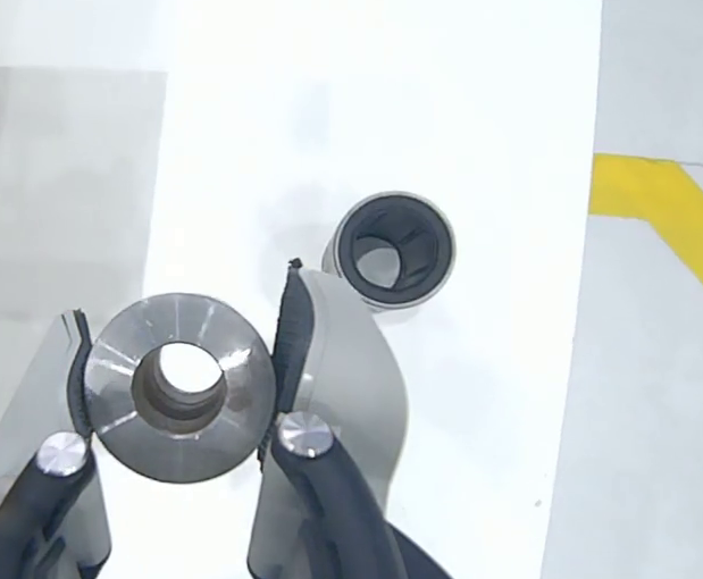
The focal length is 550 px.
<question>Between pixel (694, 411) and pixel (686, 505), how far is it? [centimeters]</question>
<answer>15.0</answer>
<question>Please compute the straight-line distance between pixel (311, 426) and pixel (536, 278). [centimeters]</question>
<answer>26.1</answer>
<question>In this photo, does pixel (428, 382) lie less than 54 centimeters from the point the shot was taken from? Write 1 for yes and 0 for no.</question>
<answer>1</answer>
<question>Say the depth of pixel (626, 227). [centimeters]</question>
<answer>100.6</answer>
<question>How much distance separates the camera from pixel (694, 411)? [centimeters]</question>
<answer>98.3</answer>
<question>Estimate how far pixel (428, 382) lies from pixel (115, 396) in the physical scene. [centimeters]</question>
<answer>23.7</answer>
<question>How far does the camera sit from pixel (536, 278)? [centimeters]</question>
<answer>32.6</answer>
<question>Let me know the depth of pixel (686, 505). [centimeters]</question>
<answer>96.4</answer>
